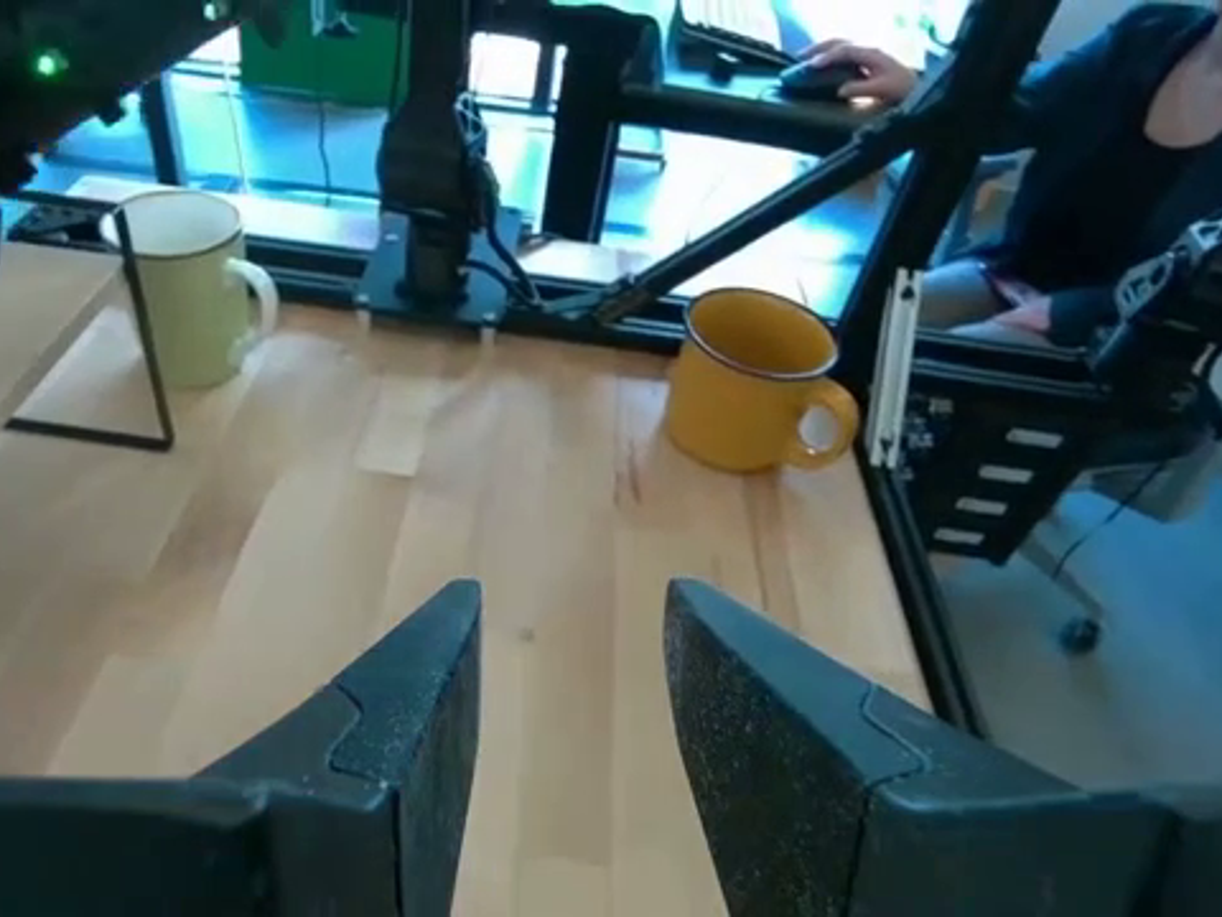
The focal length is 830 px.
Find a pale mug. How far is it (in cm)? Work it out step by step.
Position in the image: (194, 281)
Opposite edges: (180, 189), (225, 380)
Size in the image = √((225 - 180)² + (380 - 189)²) = 196 px
True size ≈ 14.1 cm
Distance = focal length × true size / size in the image = 830 × 14.1 / 196 = 59.7 cm
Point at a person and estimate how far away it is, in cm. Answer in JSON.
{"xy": [1174, 154], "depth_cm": 113.9}
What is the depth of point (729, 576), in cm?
54.7
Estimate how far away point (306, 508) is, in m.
0.557
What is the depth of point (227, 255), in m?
0.569
